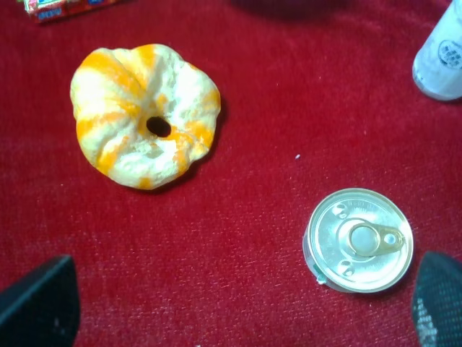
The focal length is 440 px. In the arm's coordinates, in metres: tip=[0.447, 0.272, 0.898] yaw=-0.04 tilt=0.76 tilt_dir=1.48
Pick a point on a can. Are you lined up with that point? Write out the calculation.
Can: pixel (358, 240)
Spot straight below the gripper: (226, 315)
Offset right in the picture ≈ 0.081 m
Offset up in the picture ≈ 0.042 m
Picture right, in the arm's axes = (cos(yaw), sin(yaw)) = (cos(-0.04), sin(-0.04)) = (0.999, -0.040)
Picture up, in the arm's axes = (-sin(yaw), cos(yaw)) = (0.040, 0.999)
Move = offset right × picture right + offset up × picture up = 0.081 × (0.999, -0.040) + 0.042 × (0.040, 0.999) = (0.083, 0.039) m
Goal = tip + move = (0.447, 0.272) + (0.083, 0.039) = (0.530, 0.311) m
Length of the move = √(0.083² + 0.039²) = 0.092 m
Lined up (within 0.02 m)? 0.092 ≥ 0.02, so no
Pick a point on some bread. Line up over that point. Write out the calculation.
Bread: pixel (146, 115)
Spot straight below the gripper: (226, 315)
Offset right in the picture ≈ -0.057 m
Offset up in the picture ≈ 0.135 m
Picture right, in the arm's axes = (cos(yaw), sin(yaw)) = (cos(-0.04), sin(-0.04)) = (0.999, -0.040)
Picture up, in the arm's axes = (-sin(yaw), cos(yaw)) = (0.040, 0.999)
Move = offset right × picture right + offset up × picture up = -0.057 × (0.999, -0.040) + 0.135 × (0.040, 0.999) = (-0.052, 0.137) m
Goal = tip + move = (0.447, 0.272) + (-0.052, 0.137) = (0.395, 0.409) m
Length of the move = √((-0.052)² + 0.137²) = 0.147 m
Lined up before moving (within 0.02 m)? 0.147 ≥ 0.02, so no
